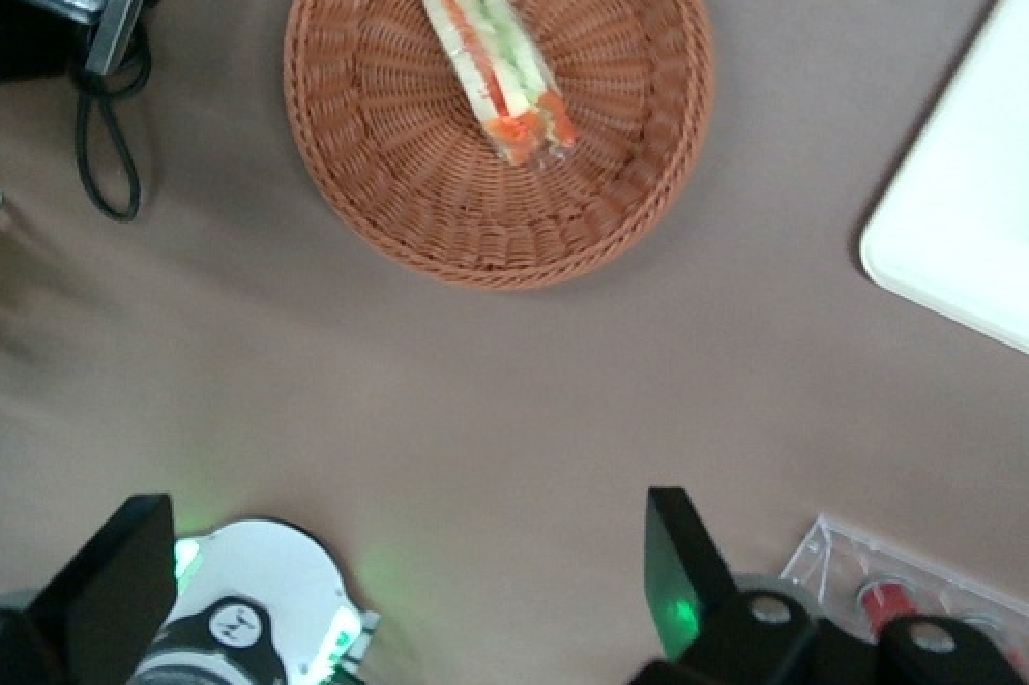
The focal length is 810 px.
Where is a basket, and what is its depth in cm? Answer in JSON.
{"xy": [628, 131], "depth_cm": 59.0}
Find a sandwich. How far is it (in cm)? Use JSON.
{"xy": [497, 87], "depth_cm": 48.9}
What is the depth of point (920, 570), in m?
0.68
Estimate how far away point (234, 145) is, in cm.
63.8
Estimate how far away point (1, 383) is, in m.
0.72
